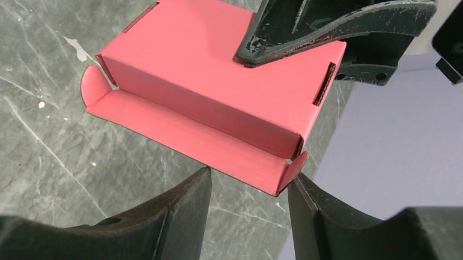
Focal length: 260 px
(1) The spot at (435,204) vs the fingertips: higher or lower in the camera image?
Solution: Lower.
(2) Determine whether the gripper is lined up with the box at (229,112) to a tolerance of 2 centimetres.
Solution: No.
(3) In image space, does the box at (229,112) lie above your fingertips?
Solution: Yes.
